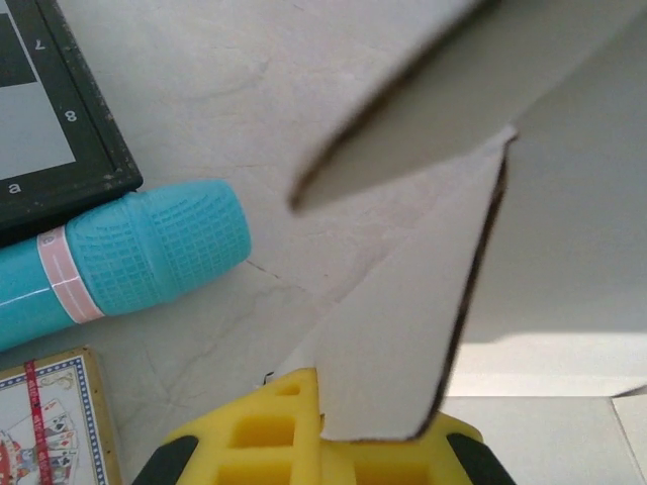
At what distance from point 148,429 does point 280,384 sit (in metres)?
0.10

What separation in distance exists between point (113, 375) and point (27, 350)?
3.1cm

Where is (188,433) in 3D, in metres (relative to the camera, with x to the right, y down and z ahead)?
(-0.021, 0.031, 0.065)

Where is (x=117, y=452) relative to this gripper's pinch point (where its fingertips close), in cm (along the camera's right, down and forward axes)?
(-6.8, 3.5, 4.0)

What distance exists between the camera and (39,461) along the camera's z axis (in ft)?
0.40

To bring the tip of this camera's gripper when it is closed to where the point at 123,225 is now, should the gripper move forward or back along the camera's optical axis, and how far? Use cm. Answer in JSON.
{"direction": "forward", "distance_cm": 4.4}

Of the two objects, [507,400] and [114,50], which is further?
[114,50]

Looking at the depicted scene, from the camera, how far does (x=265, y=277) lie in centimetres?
19.0

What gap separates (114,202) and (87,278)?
29 mm

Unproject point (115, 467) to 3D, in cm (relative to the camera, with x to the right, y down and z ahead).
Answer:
(-6.6, 7.3, 12.9)

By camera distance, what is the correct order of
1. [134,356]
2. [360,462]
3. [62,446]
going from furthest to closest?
[134,356], [62,446], [360,462]

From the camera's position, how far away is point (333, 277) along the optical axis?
199 mm

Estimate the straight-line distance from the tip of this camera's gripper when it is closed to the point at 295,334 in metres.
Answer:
0.09

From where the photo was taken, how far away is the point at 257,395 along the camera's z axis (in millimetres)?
77

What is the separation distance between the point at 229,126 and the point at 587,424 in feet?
0.81

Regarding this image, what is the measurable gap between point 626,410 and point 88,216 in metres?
0.28

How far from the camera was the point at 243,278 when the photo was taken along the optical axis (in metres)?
0.19

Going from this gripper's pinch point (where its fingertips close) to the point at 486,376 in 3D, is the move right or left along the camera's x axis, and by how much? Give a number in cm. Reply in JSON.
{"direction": "right", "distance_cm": 7.8}

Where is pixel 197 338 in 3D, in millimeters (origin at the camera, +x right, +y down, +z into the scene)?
(-51, 41, 169)

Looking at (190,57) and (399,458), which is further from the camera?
(190,57)

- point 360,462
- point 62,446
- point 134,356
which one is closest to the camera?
point 360,462

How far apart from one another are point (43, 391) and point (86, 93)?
0.11 meters

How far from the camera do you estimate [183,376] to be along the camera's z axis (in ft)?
0.53

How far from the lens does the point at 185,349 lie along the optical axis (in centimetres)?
16.7

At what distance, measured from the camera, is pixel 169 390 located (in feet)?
0.52

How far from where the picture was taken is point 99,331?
16.0 centimetres

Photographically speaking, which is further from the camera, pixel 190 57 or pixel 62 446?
pixel 190 57
